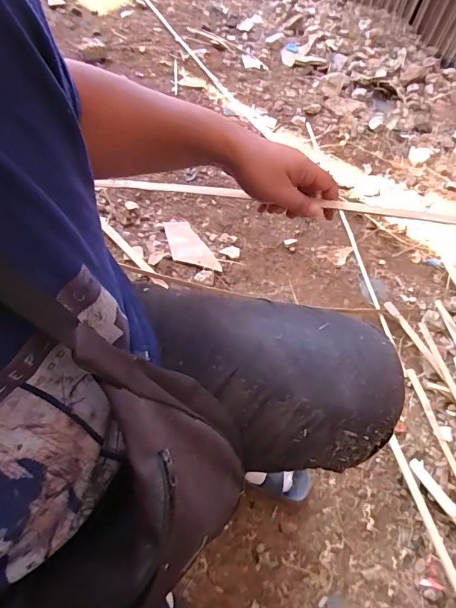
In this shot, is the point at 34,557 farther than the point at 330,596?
No

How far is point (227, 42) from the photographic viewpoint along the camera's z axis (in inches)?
60.34

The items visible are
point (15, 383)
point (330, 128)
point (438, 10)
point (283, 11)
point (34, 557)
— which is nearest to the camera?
point (15, 383)

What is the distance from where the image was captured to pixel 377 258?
1.08 m

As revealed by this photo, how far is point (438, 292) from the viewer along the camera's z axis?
103.6 centimetres

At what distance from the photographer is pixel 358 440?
16.31 inches

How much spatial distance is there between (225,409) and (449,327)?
0.77m

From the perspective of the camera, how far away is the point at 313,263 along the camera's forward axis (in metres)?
1.05

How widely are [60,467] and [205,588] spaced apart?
0.52m

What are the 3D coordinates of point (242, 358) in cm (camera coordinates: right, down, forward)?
(1.5, 5.6, 42.3)

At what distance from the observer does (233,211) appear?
3.653 ft

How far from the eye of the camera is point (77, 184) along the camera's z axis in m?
0.28

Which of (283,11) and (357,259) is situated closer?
(357,259)

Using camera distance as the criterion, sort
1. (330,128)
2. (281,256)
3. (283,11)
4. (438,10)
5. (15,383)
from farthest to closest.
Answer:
(283,11)
(438,10)
(330,128)
(281,256)
(15,383)

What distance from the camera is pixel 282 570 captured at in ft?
2.29

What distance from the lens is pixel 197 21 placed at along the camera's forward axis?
158.1 centimetres

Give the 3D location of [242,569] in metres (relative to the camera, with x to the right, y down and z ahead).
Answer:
(0.025, 0.448, 0.696)

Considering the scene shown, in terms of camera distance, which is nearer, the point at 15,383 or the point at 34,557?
the point at 15,383

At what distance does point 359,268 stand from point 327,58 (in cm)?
88.6

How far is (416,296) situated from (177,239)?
0.62m

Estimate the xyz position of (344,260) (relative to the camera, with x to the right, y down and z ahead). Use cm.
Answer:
(30.1, -11.3, 106.1)

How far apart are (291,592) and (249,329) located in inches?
20.33

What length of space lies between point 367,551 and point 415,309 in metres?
0.55
